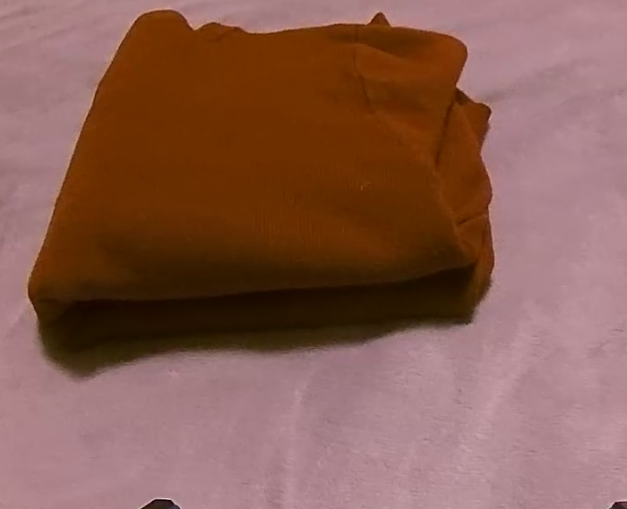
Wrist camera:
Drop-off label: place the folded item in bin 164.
(1) I want to know how far the point at column 226, row 163 is from the camera.
Solution: 33.4 cm
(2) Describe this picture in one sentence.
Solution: A folded rust-brown garment lies on a soft, pale pinkish cloth surface, with small dark tips showing at the bottom edge of the view.
(3) Would the folded rust-brown garment located at column 266, row 165 be more than 20 cm from the camera in this shot?
Solution: yes
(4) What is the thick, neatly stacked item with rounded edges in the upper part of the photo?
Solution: It is a folded piece of clothing or fabric.
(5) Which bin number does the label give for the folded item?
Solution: Bin 164.
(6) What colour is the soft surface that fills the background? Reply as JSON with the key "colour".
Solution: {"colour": "pale pink"}
